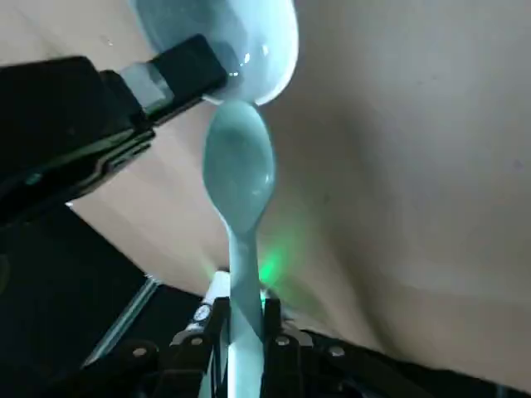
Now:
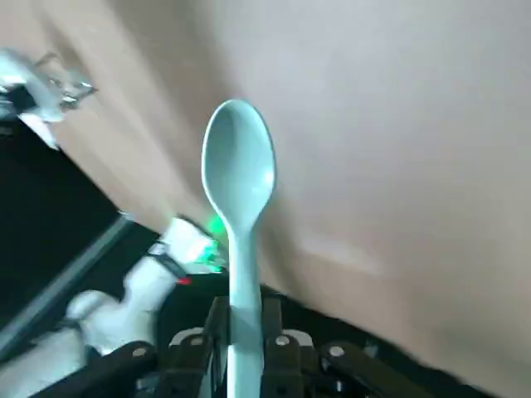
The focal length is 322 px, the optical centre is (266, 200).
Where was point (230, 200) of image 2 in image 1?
moved
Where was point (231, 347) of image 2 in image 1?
moved
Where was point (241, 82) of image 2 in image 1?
[331, 48]
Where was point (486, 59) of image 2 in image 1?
out of view
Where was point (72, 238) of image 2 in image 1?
[96, 315]
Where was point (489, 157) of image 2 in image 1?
out of view
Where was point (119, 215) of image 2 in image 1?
[145, 279]
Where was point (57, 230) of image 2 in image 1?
[78, 309]
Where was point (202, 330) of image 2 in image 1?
on the gripper
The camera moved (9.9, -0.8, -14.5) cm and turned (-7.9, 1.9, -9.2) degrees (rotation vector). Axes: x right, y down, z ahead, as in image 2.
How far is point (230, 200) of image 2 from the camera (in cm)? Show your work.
In image 1: it moved, so can't triangulate
Depth ≈ 14.7 cm
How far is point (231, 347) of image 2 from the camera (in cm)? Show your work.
In image 1: it moved, so can't triangulate
Depth ≈ 13.0 cm
